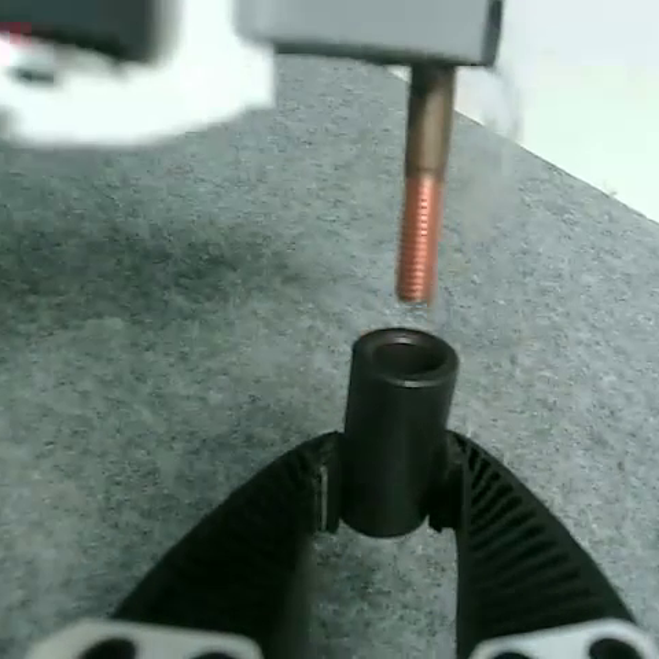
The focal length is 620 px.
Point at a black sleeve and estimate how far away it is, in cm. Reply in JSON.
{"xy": [402, 413], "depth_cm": 10.8}
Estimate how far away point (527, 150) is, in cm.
48.3
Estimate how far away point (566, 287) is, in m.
0.354
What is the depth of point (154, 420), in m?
0.223
